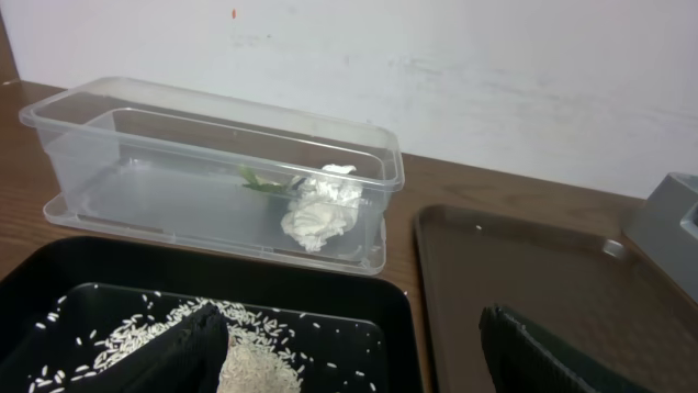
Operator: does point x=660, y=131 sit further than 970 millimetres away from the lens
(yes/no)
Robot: no
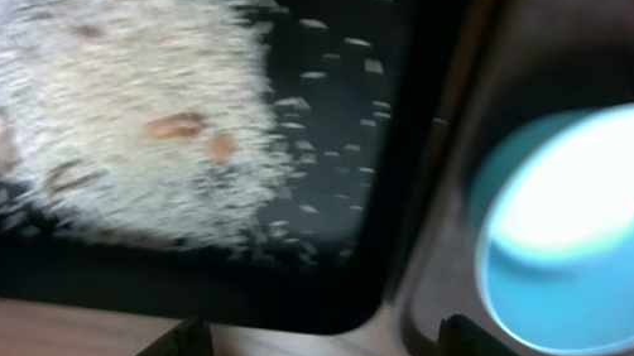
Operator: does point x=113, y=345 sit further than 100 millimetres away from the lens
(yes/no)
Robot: yes
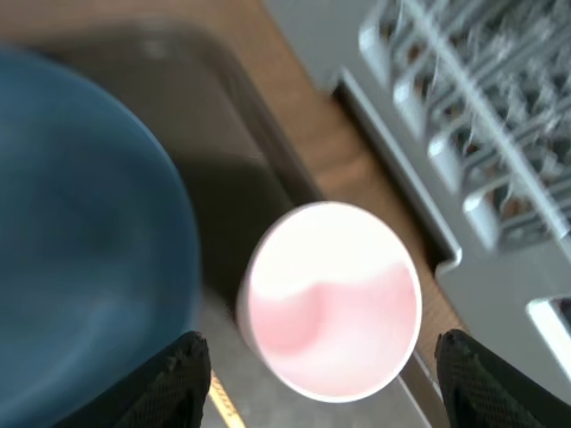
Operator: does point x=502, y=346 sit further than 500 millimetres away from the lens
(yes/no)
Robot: no
